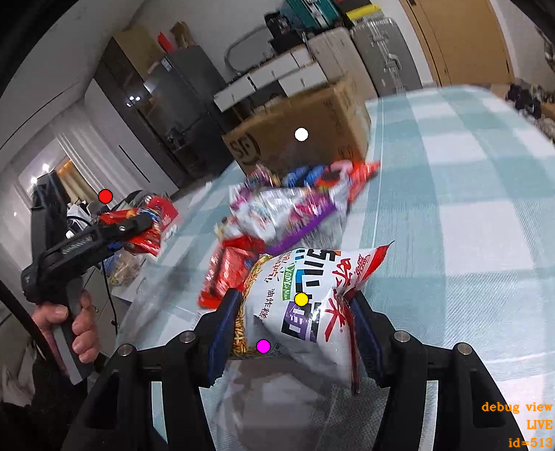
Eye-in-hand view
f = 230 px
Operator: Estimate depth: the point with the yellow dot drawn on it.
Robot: 8.9cm
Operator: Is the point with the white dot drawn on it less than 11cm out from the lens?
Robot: no
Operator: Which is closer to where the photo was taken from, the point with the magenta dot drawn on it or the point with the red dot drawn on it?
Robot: the point with the magenta dot drawn on it
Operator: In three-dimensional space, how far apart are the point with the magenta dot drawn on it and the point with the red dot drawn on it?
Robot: 371.6cm
